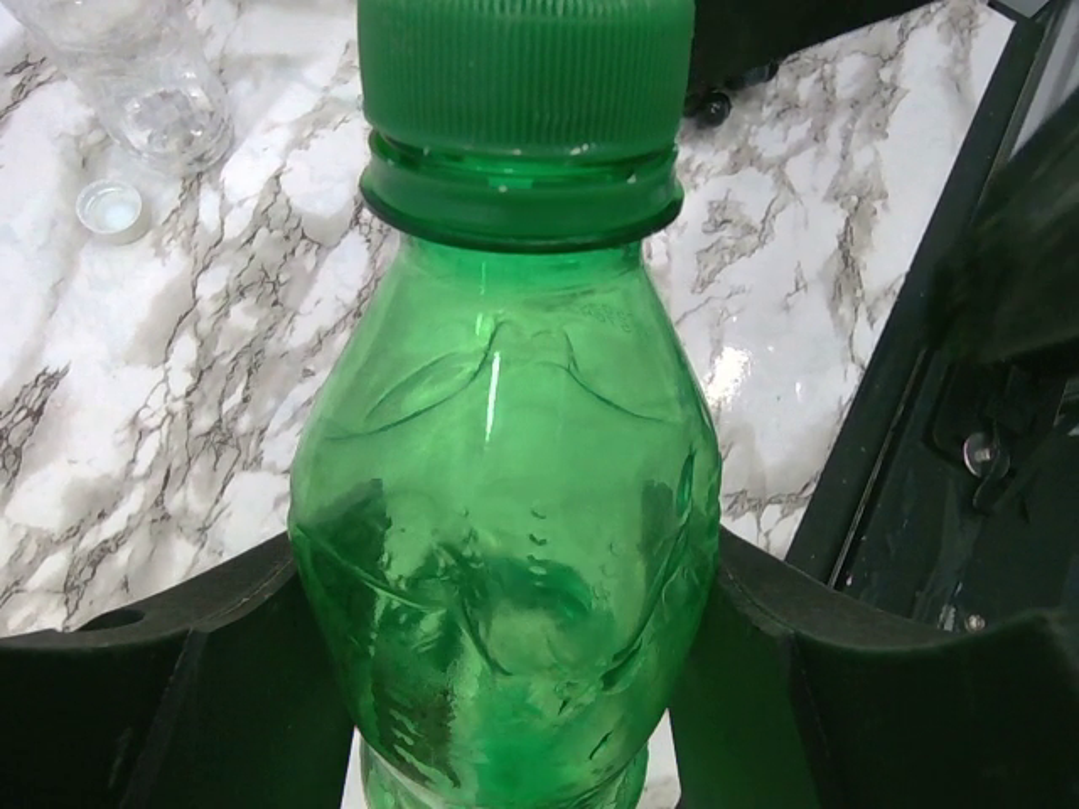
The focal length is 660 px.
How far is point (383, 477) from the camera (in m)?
0.072
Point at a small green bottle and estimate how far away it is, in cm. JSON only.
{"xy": [503, 521], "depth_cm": 7.0}
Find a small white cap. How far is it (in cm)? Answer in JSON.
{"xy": [110, 209], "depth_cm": 34.7}
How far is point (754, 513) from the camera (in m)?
0.368
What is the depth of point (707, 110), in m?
0.401
